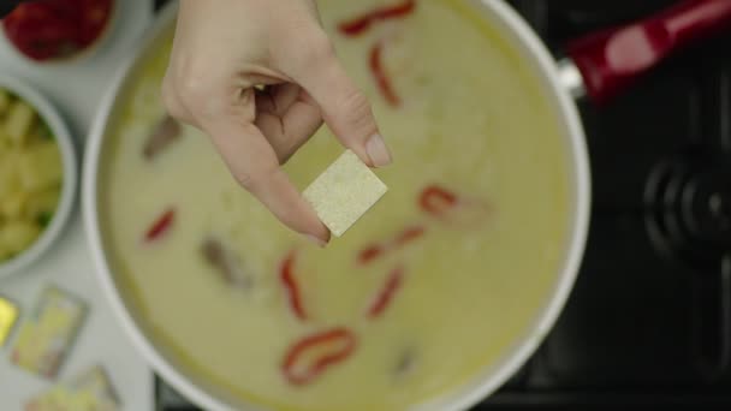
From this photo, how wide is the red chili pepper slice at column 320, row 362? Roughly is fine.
0.02 meters
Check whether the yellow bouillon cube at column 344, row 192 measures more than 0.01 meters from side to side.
Yes
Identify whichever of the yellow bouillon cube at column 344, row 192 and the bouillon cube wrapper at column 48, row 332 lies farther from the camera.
The bouillon cube wrapper
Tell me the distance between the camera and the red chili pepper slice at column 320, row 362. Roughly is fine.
0.68 meters
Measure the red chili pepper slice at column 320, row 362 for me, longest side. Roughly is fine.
0.04 meters
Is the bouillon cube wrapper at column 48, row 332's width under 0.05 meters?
Yes
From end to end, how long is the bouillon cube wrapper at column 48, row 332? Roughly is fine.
0.04 meters
